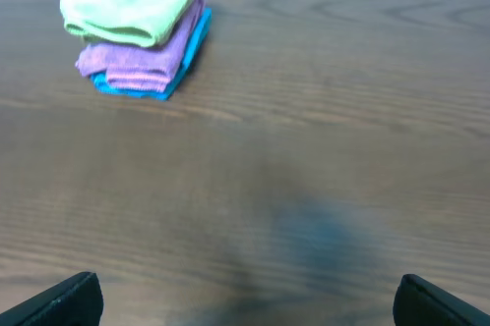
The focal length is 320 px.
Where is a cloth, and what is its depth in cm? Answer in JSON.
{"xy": [135, 23], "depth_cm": 31.2}
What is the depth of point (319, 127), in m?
0.345
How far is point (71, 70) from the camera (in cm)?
40.4
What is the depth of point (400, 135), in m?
0.337
